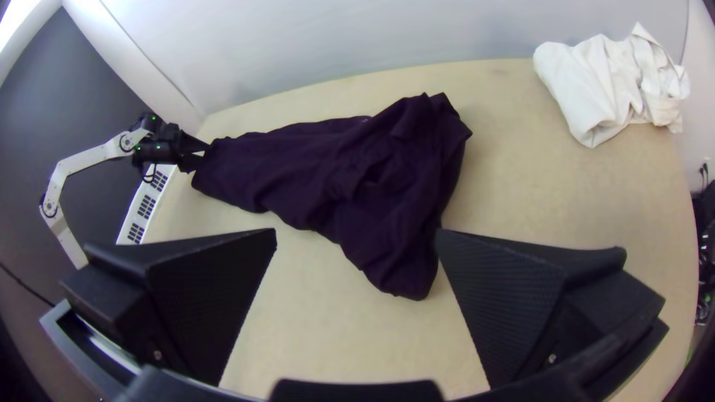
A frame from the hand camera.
Q1. What depth does the camera see the point at (526, 93) at (millimetres)? Number only.
A1. 311

Q2. camera to the point at (263, 257) distance pls
Answer in millimetres. Number only.
A2. 88

Q3. Quick check: how far is the point at (278, 319) from the point at (363, 146) (millimetres)? Number only.
A3. 251

Q4. Compute the depth of the point at (278, 319) in camera coordinates. Answer in millimetres. Number only.
A4. 283

Q5. Do you think the point at (162, 222) or the point at (473, 26) is closer to the camera?
A5. point at (473, 26)

Q6. Depth of the point at (363, 146) from the viewer (millimetres)? Number only.
A6. 296

Q7. distance camera the point at (420, 298)
Answer in millimetres. Number only.
A7. 226

